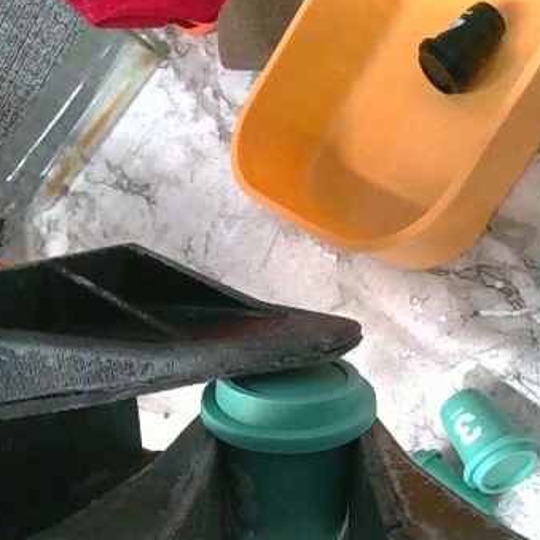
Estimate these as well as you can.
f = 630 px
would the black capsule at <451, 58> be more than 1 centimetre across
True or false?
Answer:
true
